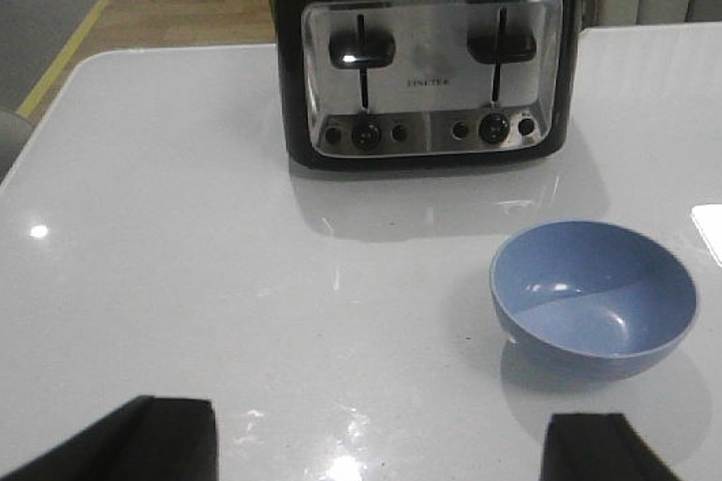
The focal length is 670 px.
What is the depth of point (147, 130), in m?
0.724
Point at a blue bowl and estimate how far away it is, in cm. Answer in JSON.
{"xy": [597, 303], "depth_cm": 50.0}
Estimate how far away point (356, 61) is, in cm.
54.7
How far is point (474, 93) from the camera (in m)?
0.591
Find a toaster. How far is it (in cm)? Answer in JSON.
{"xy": [394, 82], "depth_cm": 58.1}
